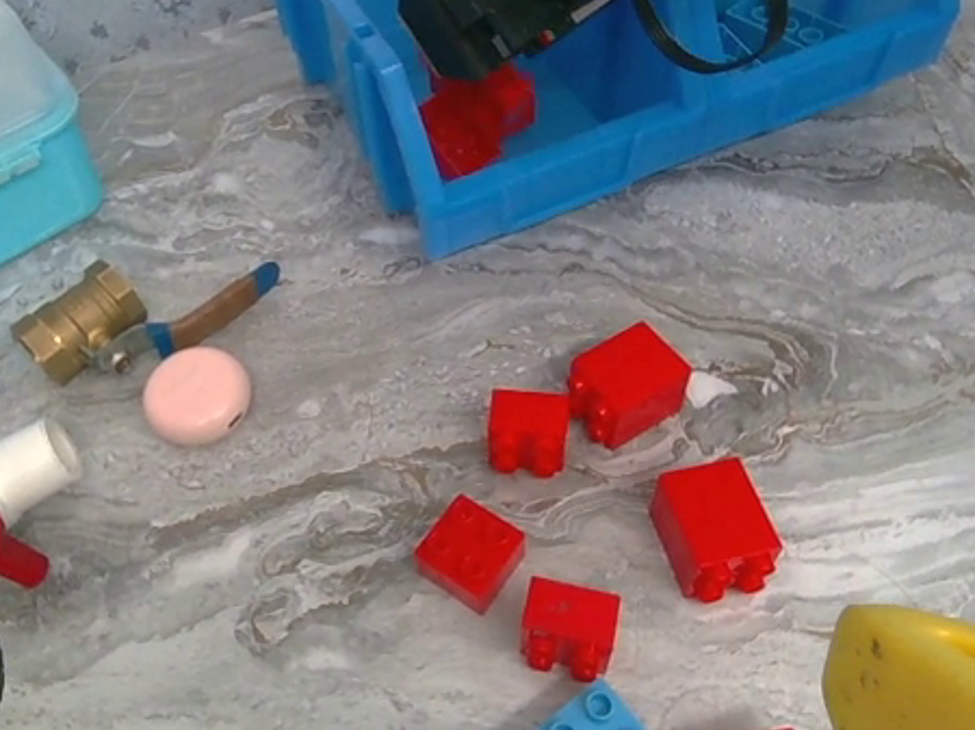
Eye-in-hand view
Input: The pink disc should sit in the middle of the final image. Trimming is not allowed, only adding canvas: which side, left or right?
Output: left
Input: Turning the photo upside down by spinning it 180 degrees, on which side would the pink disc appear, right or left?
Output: right
